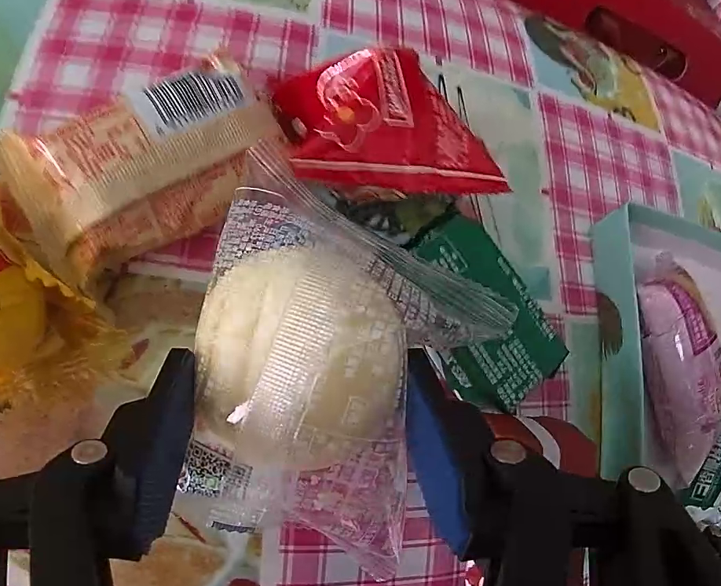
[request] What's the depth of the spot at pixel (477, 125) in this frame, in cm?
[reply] 21.4 cm
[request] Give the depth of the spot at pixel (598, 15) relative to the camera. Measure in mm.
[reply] 324 mm
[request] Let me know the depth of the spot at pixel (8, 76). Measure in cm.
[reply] 14.1 cm
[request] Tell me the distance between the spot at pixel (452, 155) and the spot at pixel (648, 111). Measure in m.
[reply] 0.221 m
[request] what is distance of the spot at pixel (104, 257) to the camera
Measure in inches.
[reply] 5.0 in
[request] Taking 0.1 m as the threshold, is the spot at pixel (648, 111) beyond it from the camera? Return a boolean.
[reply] true
